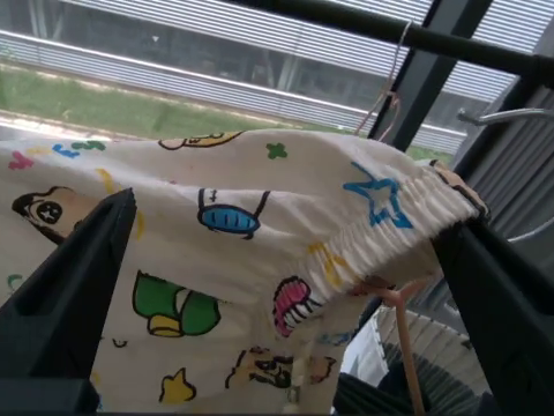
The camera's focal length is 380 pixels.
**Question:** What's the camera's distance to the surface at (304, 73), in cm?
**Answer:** Depth: 126.7 centimetres.

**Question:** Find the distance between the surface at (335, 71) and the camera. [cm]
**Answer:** It's about 127.2 centimetres away.

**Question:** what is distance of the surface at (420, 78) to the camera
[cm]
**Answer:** Somewhere near 125.6 centimetres.

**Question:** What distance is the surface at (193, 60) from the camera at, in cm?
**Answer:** The depth is 120.3 centimetres.

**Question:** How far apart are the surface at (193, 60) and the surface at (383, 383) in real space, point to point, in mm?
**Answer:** 1059 millimetres

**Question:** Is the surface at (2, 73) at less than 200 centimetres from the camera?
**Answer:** Yep

